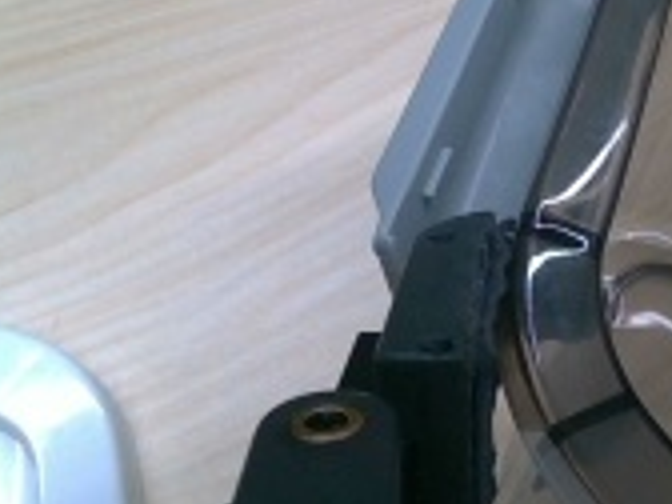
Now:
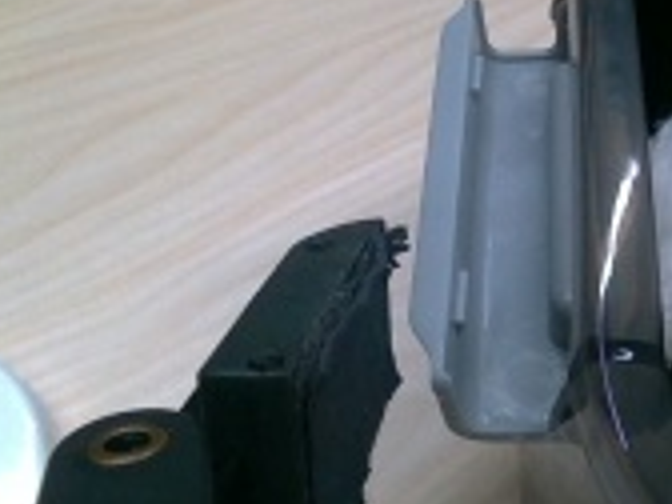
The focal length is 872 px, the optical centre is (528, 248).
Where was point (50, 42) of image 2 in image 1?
[123, 1]
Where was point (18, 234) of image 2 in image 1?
[90, 212]
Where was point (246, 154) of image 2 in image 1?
[327, 131]
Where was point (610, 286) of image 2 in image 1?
moved
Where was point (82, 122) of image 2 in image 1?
[156, 91]
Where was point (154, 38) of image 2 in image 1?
[231, 0]
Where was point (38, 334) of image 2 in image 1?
[110, 323]
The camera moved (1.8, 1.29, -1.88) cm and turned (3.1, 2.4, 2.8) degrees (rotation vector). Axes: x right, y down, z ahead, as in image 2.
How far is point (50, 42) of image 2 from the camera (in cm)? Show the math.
Same point in image 1: (123, 1)
Lens distortion: small
Corrected for the turn = (123, 1) rotated by (-3.1, -2.4, -2.8) degrees = (73, 68)
Disparity in y = 68 - 42 = 26 px
Pixels from centre = 68 - 248 = -180 px
Depth = (focal length * move down - pixels from centre * move ahead) / disparity = (872 * 1.29 - (-180) * (-1.88)) / 26 = (1124.88 - 338.4) / 26 = 786.48 / 26 = 30.2 cm
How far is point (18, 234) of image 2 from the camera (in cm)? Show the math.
Same point in image 1: (90, 212)
Lens distortion: small
Corrected for the turn = (90, 212) rotated by (-3.1, -2.4, -2.8) degrees = (43, 282)
Disparity in y = 282 - 234 = 48 px
Pixels from centre = 282 - 248 = 34 px
Depth = (focal length * move down - pixels from centre * move ahead) / disparity = (872 * 1.29 - 34 * (-1.88)) / 48 = (1124.88 - (-63.92)) / 48 = 1188.8 / 48 = 24.8 cm
